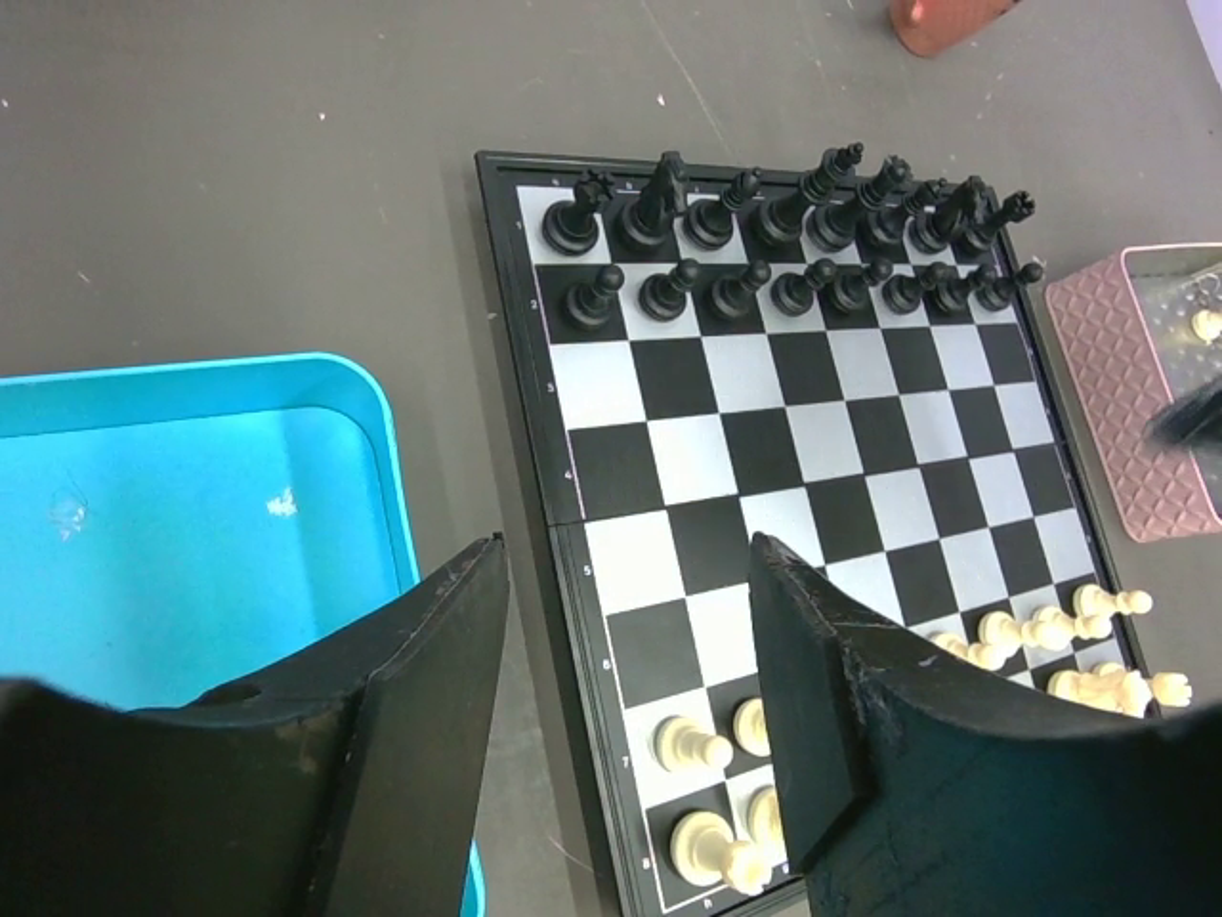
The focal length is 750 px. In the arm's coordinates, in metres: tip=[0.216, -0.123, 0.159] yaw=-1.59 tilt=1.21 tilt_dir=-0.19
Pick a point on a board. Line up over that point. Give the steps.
Board: pixel (875, 438)
Going straight down, the gripper lands at: (468, 619)
Gap right in the picture ≈ 0.183 m
Gap up in the picture ≈ 0.091 m
Picture right, in the arm's axes = (cos(yaw), sin(yaw)) = (cos(-1.59), sin(-1.59)) = (-0.019, -1.000)
Picture up, in the arm's axes = (-sin(yaw), cos(yaw)) = (1.000, -0.019)
Move = gap right × picture right + gap up × picture up = 0.183 × (-0.019, -1.000) + 0.091 × (1.000, -0.019) = (0.088, -0.185) m
New position = tip + move = (0.216, -0.123) + (0.088, -0.185) = (0.304, -0.308) m
Distance to move = √(0.088² + (-0.185)²) = 0.205 m
Already lined up (within 0.02 m)? 0.205 ≥ 0.02, so no
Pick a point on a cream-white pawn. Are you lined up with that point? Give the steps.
Cream-white pawn: pixel (684, 746)
Going straight down, the gripper lands at: (468, 619)
Gap right in the picture ≈ 0.074 m
Gap up in the picture ≈ -0.044 m
Picture right, in the arm's axes = (cos(yaw), sin(yaw)) = (cos(-1.59), sin(-1.59)) = (-0.019, -1.000)
Picture up, in the arm's axes = (-sin(yaw), cos(yaw)) = (1.000, -0.019)
Move = gap right × picture right + gap up × picture up = 0.074 × (-0.019, -1.000) + (-0.044) × (1.000, -0.019) = (-0.045, -0.073) m
New position = tip + move = (0.216, -0.123) + (-0.045, -0.073) = (0.171, -0.196) m
Distance to move = √((-0.045)² + (-0.073)²) = 0.086 m
Lined up (within 0.02 m)? 0.086 ≥ 0.02, so no
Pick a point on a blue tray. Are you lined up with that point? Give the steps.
Blue tray: pixel (205, 514)
Going straight down, the gripper lands at: (468, 619)
Gap right in the picture ≈ -0.093 m
Gap up in the picture ≈ 0.030 m
Picture right, in the arm's axes = (cos(yaw), sin(yaw)) = (cos(-1.59), sin(-1.59)) = (-0.019, -1.000)
Picture up, in the arm's axes = (-sin(yaw), cos(yaw)) = (1.000, -0.019)
Move = gap right × picture right + gap up × picture up = -0.093 × (-0.019, -1.000) + 0.030 × (1.000, -0.019) = (0.032, 0.092) m
New position = tip + move = (0.216, -0.123) + (0.032, 0.092) = (0.248, -0.031) m
Distance to move = √(0.032² + 0.092²) = 0.097 m
Lined up (within 0.02 m)? 0.097 ≥ 0.02, so no
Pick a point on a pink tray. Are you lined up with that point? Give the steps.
Pink tray: pixel (1121, 314)
Going straight down, the gripper lands at: (468, 619)
Gap right in the picture ≈ 0.360 m
Gap up in the picture ≈ 0.186 m
Picture right, in the arm's axes = (cos(yaw), sin(yaw)) = (cos(-1.59), sin(-1.59)) = (-0.019, -1.000)
Picture up, in the arm's axes = (-sin(yaw), cos(yaw)) = (1.000, -0.019)
Move = gap right × picture right + gap up × picture up = 0.360 × (-0.019, -1.000) + 0.186 × (1.000, -0.019) = (0.179, -0.364) m
New position = tip + move = (0.216, -0.123) + (0.179, -0.364) = (0.395, -0.487) m
Distance to move = √(0.179² + (-0.364)²) = 0.406 m
Lined up (within 0.02 m)? 0.406 ≥ 0.02, so no
